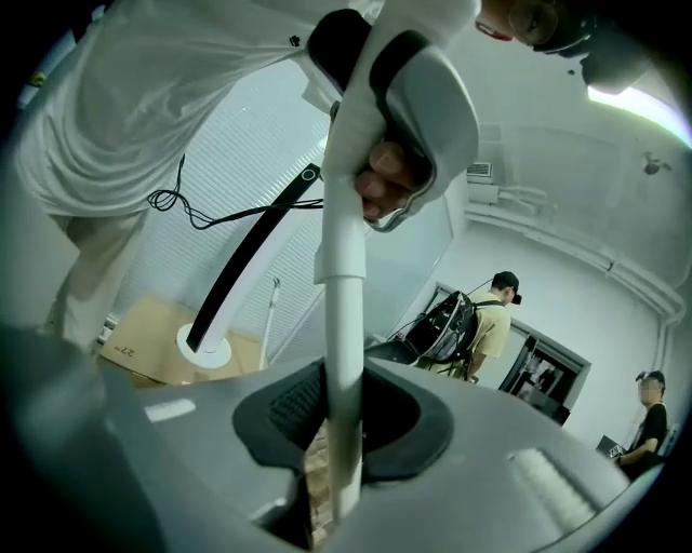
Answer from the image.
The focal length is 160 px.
1. Tell me the distance from the viewpoint to the spot at (349, 404).
(A) 15 centimeters (B) 8 centimeters (C) 28 centimeters (D) 50 centimeters
B
2. What's the depth of the spot at (366, 318) in this frame?
(A) 297 centimeters (B) 209 centimeters (C) 147 centimeters (D) 104 centimeters
C
3. between the spot at (353, 304) and the spot at (444, 273) which is further from camera
(A) the spot at (353, 304) (B) the spot at (444, 273)
B
4. Compute the depth difference, the spot at (458, 237) minus the spot at (375, 175).
(A) 772 centimeters (B) 388 centimeters (C) 195 centimeters
C
5. What's the range from the camera to the spot at (265, 345)?
(A) 55 centimeters (B) 92 centimeters
A
6. The spot at (375, 175) is how far from the spot at (349, 404)?
(A) 10 centimeters (B) 14 centimeters
B
